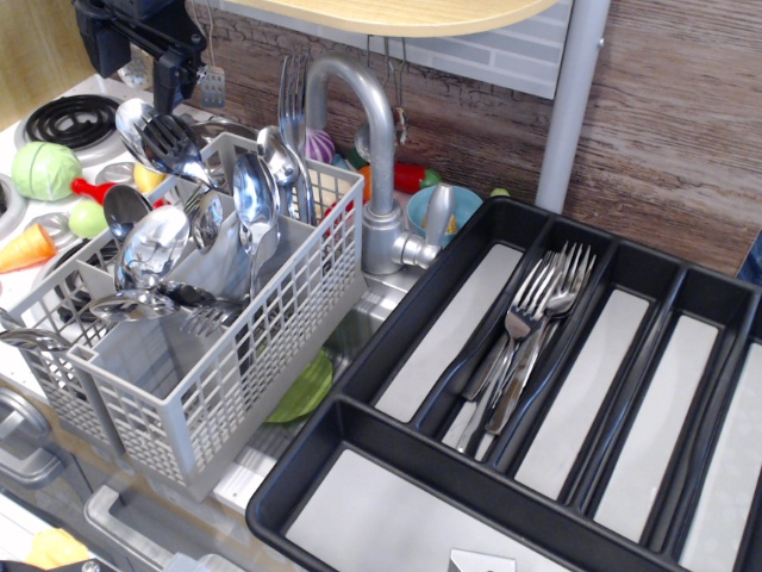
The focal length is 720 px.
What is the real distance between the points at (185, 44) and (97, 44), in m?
0.078
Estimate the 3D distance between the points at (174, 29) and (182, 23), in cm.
0.7
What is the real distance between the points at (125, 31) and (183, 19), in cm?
4.3
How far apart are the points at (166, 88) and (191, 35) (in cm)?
4.0
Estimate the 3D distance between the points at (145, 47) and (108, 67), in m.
0.051
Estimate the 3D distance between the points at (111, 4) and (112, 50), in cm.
5.5
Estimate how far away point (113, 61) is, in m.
0.486
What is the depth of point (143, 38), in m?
0.446
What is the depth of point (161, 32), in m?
0.426
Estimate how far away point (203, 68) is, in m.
0.444
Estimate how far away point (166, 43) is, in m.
0.447
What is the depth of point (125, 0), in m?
0.419
